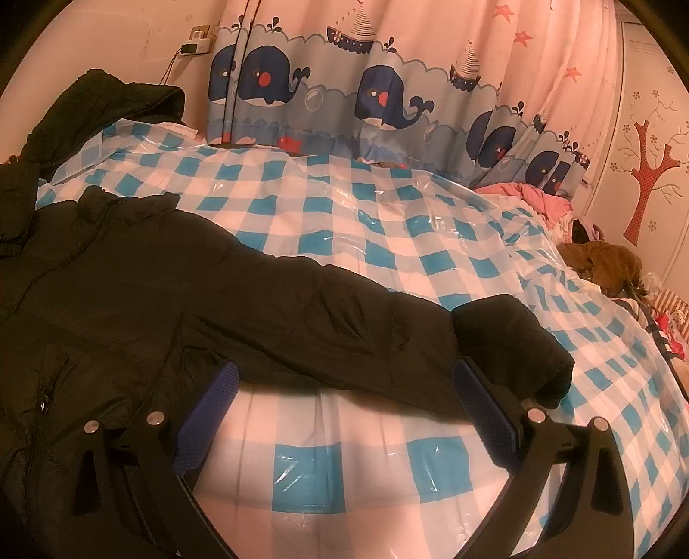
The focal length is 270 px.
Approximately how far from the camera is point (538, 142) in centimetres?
78.3

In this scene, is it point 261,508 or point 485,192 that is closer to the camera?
point 261,508

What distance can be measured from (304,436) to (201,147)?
2.370ft

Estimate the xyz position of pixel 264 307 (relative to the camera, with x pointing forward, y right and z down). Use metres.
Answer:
(0.232, -0.073, 0.018)

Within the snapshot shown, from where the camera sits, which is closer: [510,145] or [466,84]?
[466,84]

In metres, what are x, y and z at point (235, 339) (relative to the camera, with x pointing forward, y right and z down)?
(0.202, -0.090, 0.042)

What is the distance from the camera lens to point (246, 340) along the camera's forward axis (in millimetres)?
201

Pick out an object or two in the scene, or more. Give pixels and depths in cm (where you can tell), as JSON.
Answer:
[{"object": "red tree decal", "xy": [646, 172]}, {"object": "curtain", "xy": [388, 86], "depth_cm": 65.9}, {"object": "blue-and-white checked plastic sheet", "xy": [388, 241], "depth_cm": 48.8}]

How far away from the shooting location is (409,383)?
0.215m

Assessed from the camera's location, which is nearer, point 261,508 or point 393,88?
point 261,508

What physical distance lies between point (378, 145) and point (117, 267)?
0.782m

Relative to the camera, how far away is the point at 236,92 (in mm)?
648

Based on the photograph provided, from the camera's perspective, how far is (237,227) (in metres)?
0.426

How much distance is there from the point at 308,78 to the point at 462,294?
796 millimetres

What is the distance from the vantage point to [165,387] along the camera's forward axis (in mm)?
153

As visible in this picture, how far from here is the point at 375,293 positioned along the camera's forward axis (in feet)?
0.950

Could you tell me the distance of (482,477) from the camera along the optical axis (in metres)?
0.162

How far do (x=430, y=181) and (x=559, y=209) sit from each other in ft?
2.493
